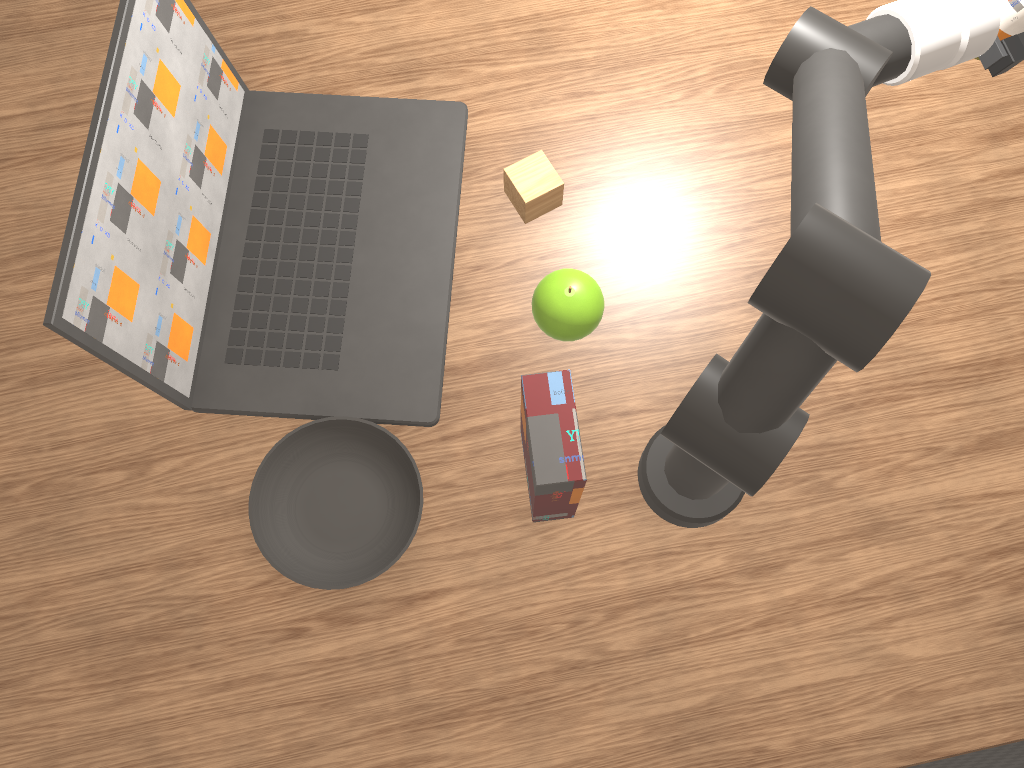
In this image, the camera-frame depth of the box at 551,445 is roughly 0.70 m.
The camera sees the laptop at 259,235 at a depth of 0.93 m.
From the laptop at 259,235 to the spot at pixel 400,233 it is 0.14 m.
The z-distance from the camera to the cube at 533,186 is 0.91 m.
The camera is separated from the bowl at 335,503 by 0.85 m.
